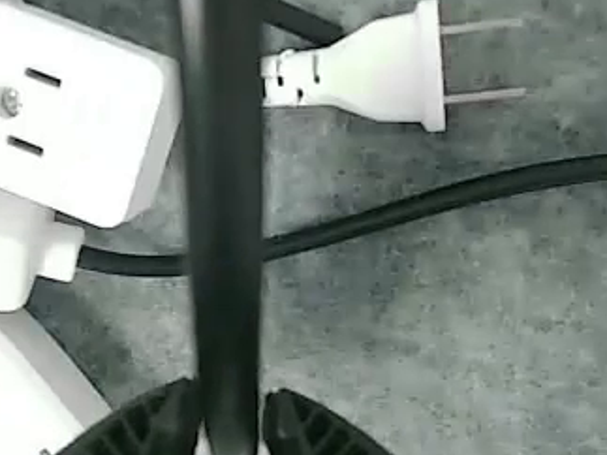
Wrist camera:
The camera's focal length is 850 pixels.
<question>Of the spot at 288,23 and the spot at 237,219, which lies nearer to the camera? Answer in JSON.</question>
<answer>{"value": "spot at 237,219"}</answer>
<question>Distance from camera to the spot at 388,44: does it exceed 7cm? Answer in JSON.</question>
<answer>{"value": true}</answer>
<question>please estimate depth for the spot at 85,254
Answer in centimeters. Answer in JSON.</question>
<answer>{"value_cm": 17.0}</answer>
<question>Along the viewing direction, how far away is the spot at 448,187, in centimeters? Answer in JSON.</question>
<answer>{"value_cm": 17.0}</answer>
